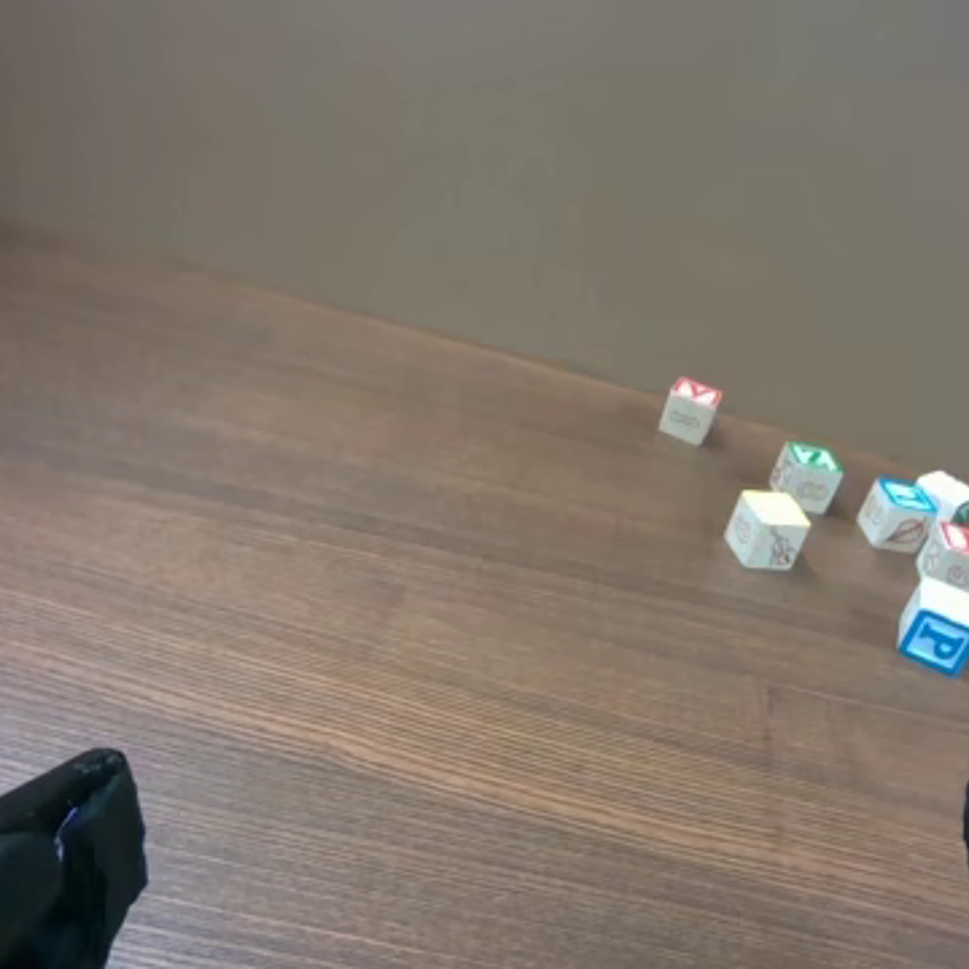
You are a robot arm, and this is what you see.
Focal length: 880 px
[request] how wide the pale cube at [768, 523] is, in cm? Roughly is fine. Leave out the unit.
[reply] 4
